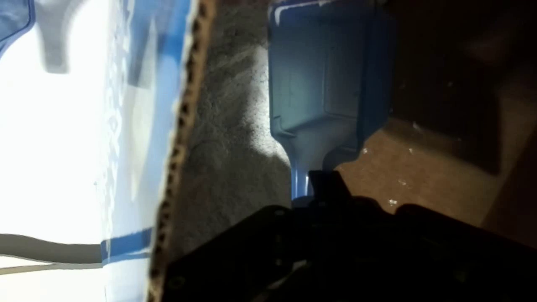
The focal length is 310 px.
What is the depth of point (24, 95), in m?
0.239
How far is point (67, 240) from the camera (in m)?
0.307
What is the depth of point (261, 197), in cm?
28.8
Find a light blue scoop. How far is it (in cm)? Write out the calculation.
Location: (310, 96)
Opposite edges: (269, 102), (390, 102)
Apparent span = 390 - 269 = 121 px
True span: about 6.4 cm
Distance from the camera = focal length * true span / apparent span = 310 * 6.4 / 121 = 16.4 cm
